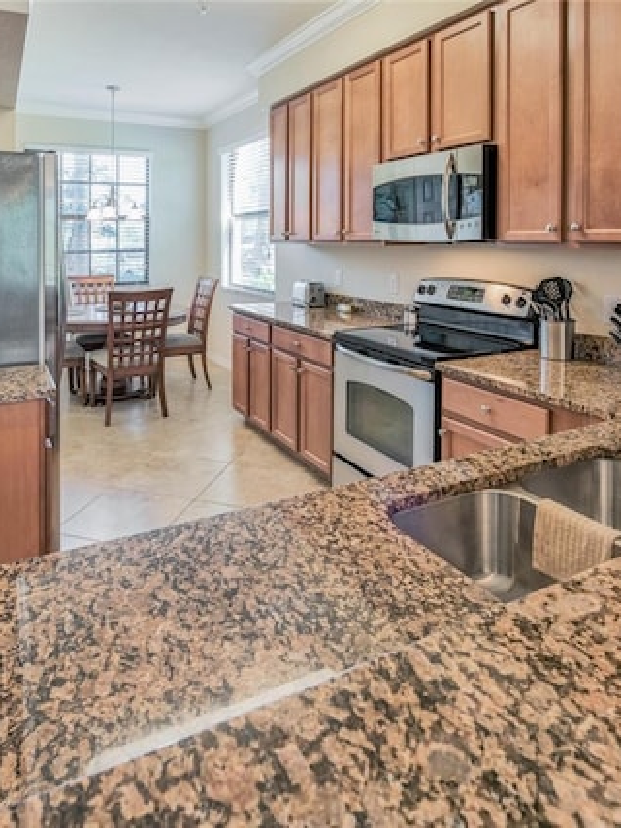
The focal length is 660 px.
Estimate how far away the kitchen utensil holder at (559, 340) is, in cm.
263.1
